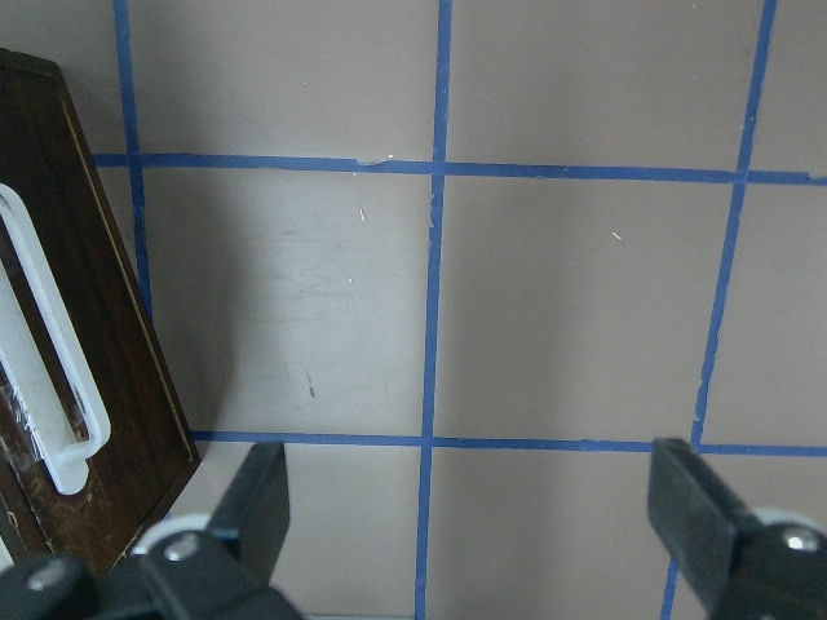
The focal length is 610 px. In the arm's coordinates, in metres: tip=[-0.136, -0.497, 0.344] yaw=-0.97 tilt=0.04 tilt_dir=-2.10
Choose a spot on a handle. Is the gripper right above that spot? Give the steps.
Handle: pixel (65, 455)
Where the gripper would land: (440, 255)
Error right in the image ≈ -0.225 m
Error up in the image ≈ -0.087 m
Image right, in the arm's axes = (cos(yaw), sin(yaw)) = (cos(-0.97), sin(-0.97)) = (0.565, -0.825)
Image up, in the arm's axes = (-sin(yaw), cos(yaw)) = (0.825, 0.565)
Move = error right × image right + error up × image up = -0.225 × (0.565, -0.825) + (-0.087) × (0.825, 0.565) = (-0.199, 0.136) m
Target = tip + move = (-0.136, -0.497) + (-0.199, 0.136) = (-0.335, -0.361) m
Length of the move = √((-0.199)² + 0.136²) = 0.241 m
Lined up (within 0.02 m)? 0.241 ≥ 0.02, so no
